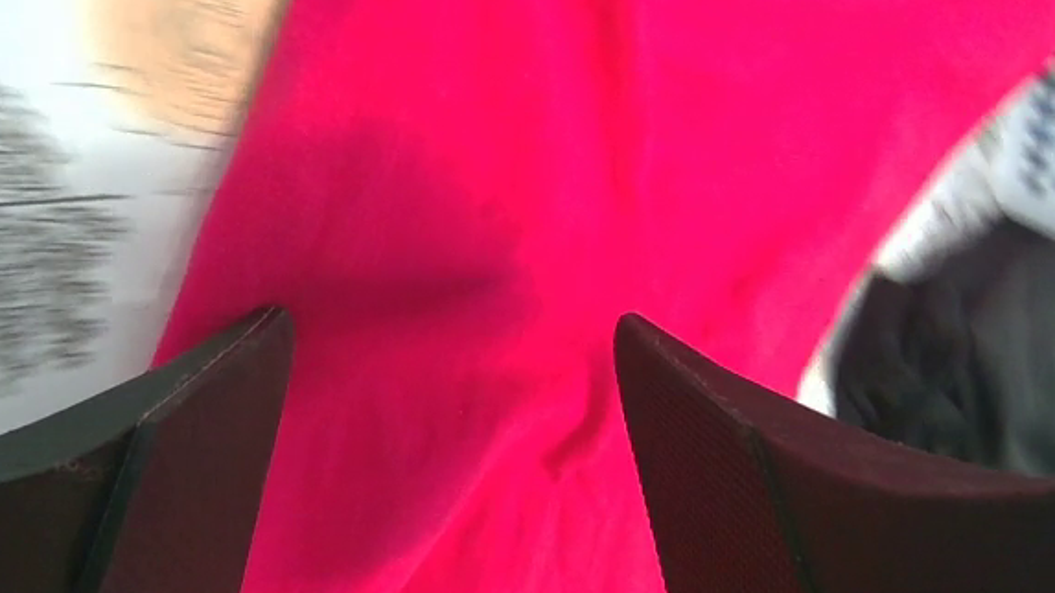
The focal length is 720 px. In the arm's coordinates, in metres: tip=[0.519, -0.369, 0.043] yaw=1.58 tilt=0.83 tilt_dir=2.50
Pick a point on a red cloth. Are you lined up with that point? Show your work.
Red cloth: at (614, 69)
Going straight down, the gripper lands at: (405, 305)
Error right in the image ~ 0.058 m
Error up in the image ~ 0.051 m
Image right, in the arm's axes = (cos(yaw), sin(yaw)) = (cos(1.58), sin(1.58)) = (-0.009, 1.000)
Image up, in the arm's axes = (-sin(yaw), cos(yaw)) = (-1.000, -0.009)
Move = error right * image right + error up * image up = 0.058 * (-0.009, 1.000) + 0.051 * (-1.000, -0.009) = (-0.052, 0.058) m
New position = tip + move = (0.519, -0.369) + (-0.052, 0.058) = (0.467, -0.311) m
Length of the move = sqrt((-0.052)**2 + 0.058**2) = 0.078 m
Lined up (within 0.02 m)? 0.078 >= 0.02, so no
